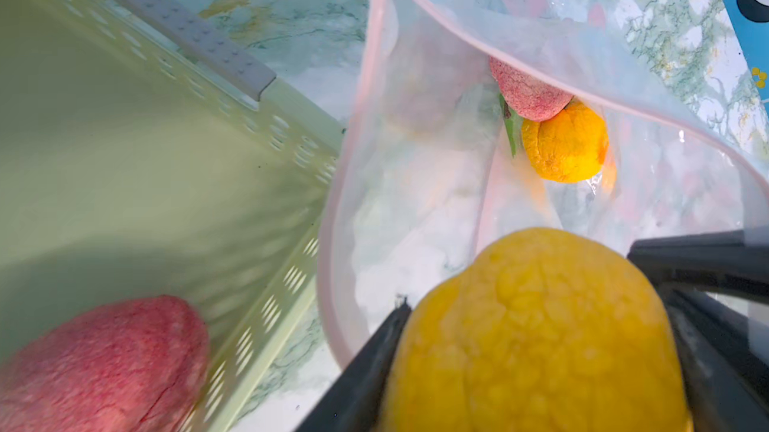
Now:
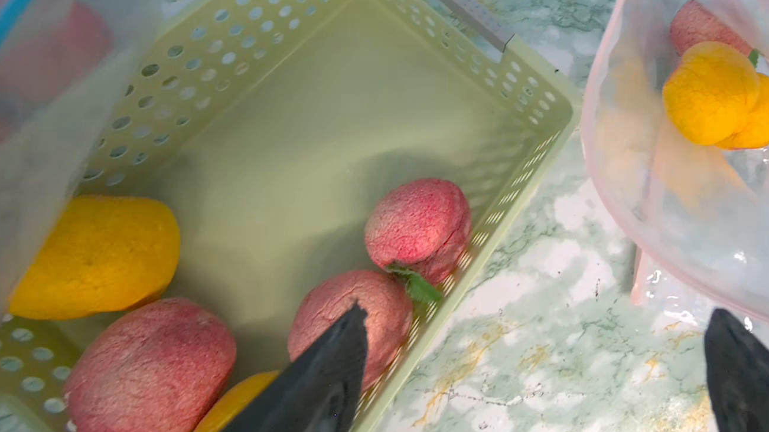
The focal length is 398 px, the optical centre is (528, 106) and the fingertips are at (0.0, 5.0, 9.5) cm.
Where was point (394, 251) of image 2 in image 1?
out of view
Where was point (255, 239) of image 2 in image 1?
out of view
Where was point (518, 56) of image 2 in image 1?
[282, 109]
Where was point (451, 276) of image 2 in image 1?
out of view
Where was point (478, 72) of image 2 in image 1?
[229, 115]
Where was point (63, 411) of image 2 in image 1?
out of view
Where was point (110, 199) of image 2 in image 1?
out of view
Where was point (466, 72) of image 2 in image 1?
[210, 110]
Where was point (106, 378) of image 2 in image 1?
out of view
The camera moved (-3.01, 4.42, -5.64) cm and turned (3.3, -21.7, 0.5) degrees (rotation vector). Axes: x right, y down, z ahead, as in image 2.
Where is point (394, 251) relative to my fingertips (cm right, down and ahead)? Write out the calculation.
Same point in image 1: out of view, so can't triangulate
Estimated depth ≈ 23.4 cm
Right of the camera ≈ -7.9 cm
Down from the camera ≈ 8.0 cm
From the fingertips = (right, down, depth) - fingertips = (-7.9, 8.0, 23.4) - (0.0, 5.0, 9.5) = (-7.9, 3.0, 13.9) cm
Between the fingers? no
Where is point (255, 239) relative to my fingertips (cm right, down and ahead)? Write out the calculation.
Same point in image 1: out of view, so can't triangulate
Estimated depth ≈ 26.8 cm
Right of the camera ≈ -18.5 cm
Down from the camera ≈ 8.5 cm
From the fingertips = (right, down, depth) - fingertips = (-18.5, 8.5, 26.8) - (0.0, 5.0, 9.5) = (-18.5, 3.5, 17.3) cm
Between the fingers? no
